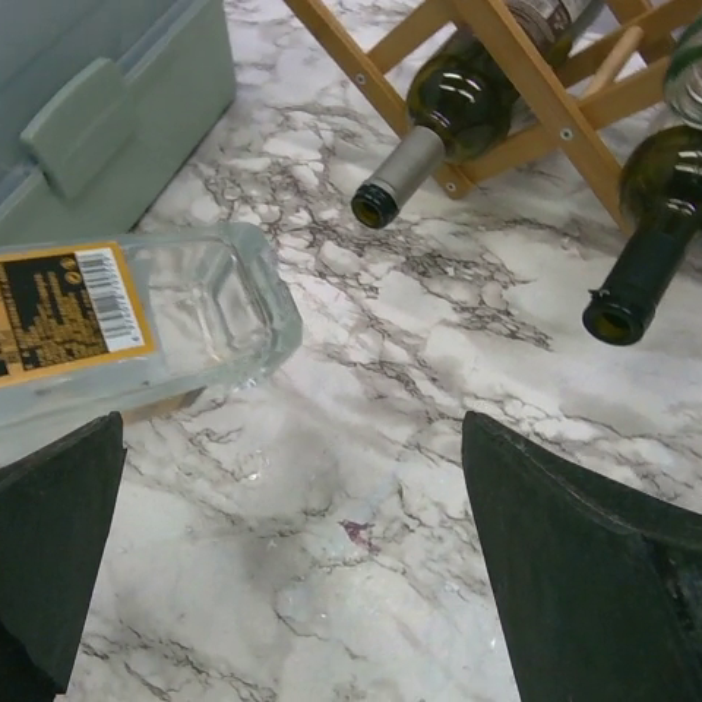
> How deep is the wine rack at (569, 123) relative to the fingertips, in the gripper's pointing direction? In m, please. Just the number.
0.245
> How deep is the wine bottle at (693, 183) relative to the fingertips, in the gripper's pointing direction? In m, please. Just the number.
0.174
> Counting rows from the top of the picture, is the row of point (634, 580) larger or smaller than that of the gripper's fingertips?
larger
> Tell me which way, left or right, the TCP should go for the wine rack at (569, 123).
right
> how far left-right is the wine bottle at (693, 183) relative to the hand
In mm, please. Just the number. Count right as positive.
204
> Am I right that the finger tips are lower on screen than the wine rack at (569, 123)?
yes
